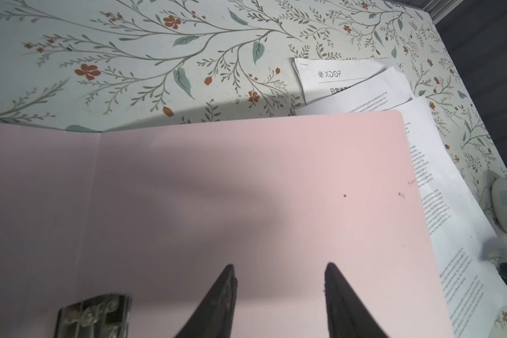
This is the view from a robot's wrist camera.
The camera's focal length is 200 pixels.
Lining up the fingers on the small dark clip near (92, 315) means moving them 11.2 cm to the left and 4.2 cm down.
Along where the gripper points, the separation between its tips and the small dark clip near (92, 315) is 0.7 cm.
